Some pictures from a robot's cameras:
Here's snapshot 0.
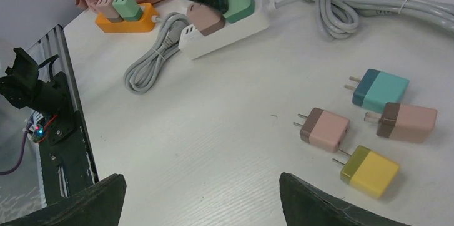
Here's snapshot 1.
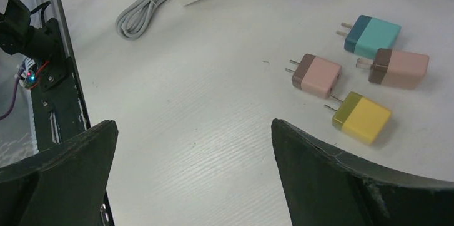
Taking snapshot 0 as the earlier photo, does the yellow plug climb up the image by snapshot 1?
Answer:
yes
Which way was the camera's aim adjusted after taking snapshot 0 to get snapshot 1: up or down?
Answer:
down
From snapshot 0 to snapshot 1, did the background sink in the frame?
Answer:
no
